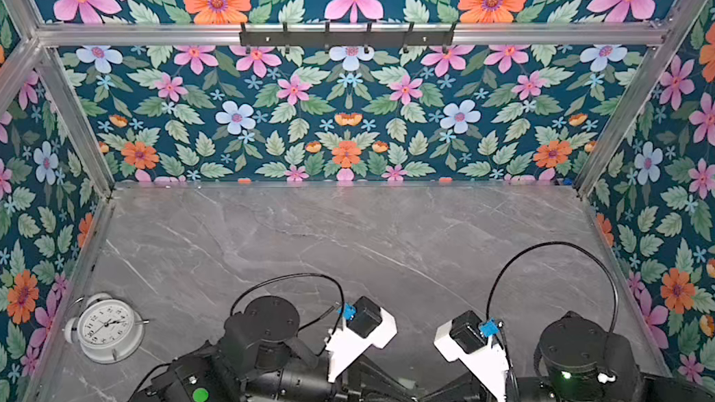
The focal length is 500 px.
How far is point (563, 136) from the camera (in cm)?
116.5
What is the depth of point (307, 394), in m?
0.543
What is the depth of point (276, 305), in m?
0.514
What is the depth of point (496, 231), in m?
1.149
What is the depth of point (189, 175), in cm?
125.1
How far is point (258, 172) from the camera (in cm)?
124.3
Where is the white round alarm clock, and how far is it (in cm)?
(107, 329), 94.2 cm
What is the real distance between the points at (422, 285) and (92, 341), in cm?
65.6
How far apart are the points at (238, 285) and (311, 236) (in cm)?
20.0
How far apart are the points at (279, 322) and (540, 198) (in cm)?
92.8
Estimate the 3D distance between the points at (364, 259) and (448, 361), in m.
0.590
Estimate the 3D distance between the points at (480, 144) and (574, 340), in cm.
80.8
